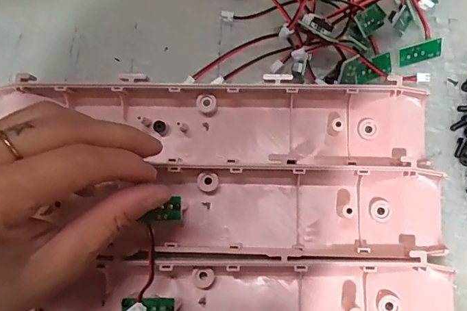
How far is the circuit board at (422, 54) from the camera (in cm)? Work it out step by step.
Endpoints: (398, 58), (441, 46)
Actual span ≈ 3.0 cm
Span in the image = sqrt((441 - 398)^2 + (58 - 46)^2) = 45 px
Focal length ≈ 420 px
Distance from the camera = focal length * actual span / span in the image = 420 * 3.0 / 45 = 28.0 cm
